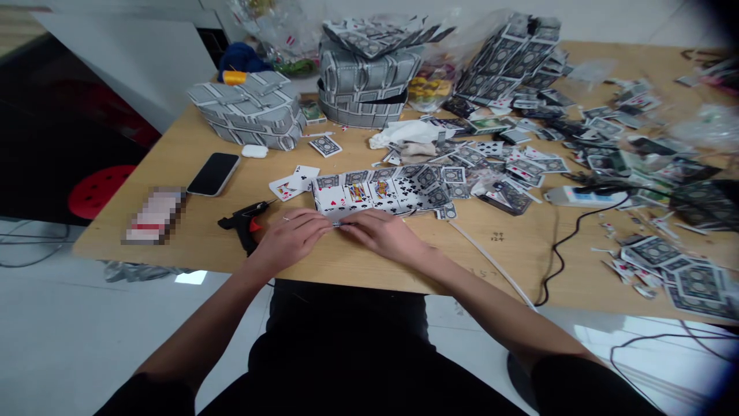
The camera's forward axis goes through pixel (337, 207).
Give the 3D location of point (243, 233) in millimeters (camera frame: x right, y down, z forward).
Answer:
(-179, 66, 343)

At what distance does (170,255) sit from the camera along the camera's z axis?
0.36 meters

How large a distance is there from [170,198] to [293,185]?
0.28 meters

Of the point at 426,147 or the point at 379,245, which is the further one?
the point at 426,147

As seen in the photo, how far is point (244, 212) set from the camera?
1.192 feet

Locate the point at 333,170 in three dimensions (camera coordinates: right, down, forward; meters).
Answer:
(-0.009, -0.119, 0.444)

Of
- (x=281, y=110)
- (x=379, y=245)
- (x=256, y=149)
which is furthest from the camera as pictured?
(x=256, y=149)

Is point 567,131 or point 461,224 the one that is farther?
point 567,131

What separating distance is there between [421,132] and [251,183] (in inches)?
17.67

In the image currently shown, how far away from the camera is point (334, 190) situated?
0.41 m

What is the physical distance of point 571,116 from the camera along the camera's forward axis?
0.51 m

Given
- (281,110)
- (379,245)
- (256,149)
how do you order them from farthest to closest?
(256,149) > (281,110) > (379,245)

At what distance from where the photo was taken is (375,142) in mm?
453

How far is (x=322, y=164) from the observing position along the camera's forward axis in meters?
0.45

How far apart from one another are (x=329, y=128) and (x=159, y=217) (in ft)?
1.65

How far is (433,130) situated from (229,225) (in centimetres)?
54.6

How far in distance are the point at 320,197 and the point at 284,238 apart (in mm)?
183

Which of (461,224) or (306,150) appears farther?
(306,150)

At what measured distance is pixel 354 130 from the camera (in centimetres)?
50.2

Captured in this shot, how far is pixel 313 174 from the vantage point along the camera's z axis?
0.43 metres

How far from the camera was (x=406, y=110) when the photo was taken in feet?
1.77

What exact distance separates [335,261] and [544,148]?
0.69m

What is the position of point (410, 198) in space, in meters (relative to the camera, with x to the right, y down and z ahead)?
(0.164, -0.025, 0.405)
